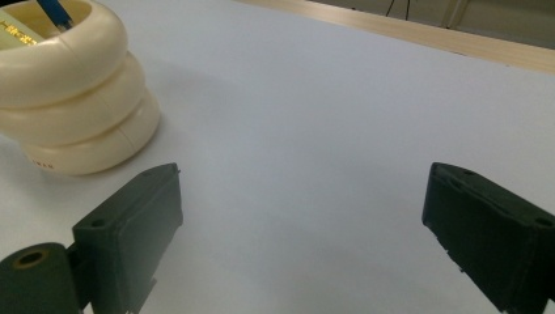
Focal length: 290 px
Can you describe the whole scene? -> The view looks across a mostly bare white surface with a light wood-coloured edge at the far side. A cream container made of stacked rounded rings stands at the upper left with a blue item and a pale item with gold markings in it. Two dark gripper fingers reach in from the left and right, with nothing between them.
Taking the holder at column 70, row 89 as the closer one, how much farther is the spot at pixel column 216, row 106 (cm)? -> 9.8
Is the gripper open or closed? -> The gripper is open.
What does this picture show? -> A dark two-fingered gripper is over a white tabletop, with a cream-coloured ringed container holding a few items at the upper left.
